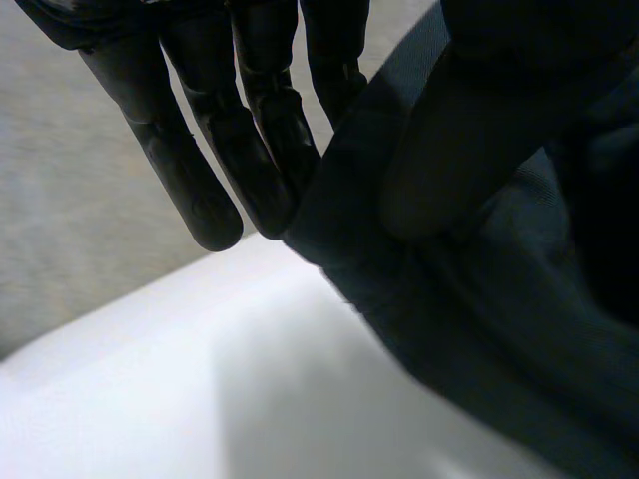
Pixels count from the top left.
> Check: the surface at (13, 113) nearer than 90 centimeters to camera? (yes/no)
yes
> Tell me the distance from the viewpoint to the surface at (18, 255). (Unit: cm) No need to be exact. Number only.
46
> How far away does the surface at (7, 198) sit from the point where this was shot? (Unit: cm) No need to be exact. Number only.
45
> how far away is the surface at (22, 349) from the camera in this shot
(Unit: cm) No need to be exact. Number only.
48
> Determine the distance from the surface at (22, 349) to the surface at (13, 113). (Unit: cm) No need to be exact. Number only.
28
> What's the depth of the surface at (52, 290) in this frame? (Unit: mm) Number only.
483
